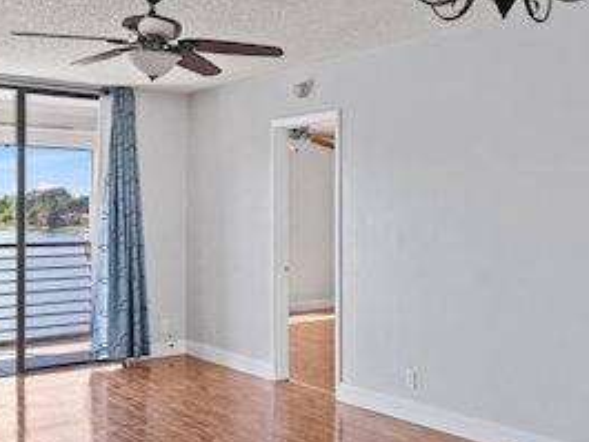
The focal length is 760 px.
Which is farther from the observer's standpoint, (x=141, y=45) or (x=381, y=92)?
(x=381, y=92)

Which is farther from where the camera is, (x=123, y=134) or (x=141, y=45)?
(x=123, y=134)

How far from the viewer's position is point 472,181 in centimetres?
456

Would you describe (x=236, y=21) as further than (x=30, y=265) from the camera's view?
No

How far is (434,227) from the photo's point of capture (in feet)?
15.9

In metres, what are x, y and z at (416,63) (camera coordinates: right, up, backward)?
(0.81, 1.02, -4.96)

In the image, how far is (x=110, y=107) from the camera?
23.5ft

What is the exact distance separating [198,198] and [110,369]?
176 centimetres

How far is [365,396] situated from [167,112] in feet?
11.7

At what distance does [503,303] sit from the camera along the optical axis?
4.34 m

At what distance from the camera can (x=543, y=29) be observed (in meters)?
4.13

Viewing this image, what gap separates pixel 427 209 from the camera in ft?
16.0

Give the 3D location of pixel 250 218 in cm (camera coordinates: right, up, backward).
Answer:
(-36, 1, -667)

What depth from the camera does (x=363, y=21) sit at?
4.52m

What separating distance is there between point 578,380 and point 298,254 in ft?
22.0

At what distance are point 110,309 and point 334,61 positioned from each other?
123 inches

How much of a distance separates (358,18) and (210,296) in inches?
140

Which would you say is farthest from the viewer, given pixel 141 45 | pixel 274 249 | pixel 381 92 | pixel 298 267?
pixel 298 267

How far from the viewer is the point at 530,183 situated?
13.7 feet

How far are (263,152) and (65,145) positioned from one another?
1.96m

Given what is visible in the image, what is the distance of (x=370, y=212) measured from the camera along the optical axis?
5.36 m

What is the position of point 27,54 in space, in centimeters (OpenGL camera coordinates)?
(-184, 116, -572)

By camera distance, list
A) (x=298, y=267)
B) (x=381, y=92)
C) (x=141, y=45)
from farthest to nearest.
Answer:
(x=298, y=267) → (x=381, y=92) → (x=141, y=45)
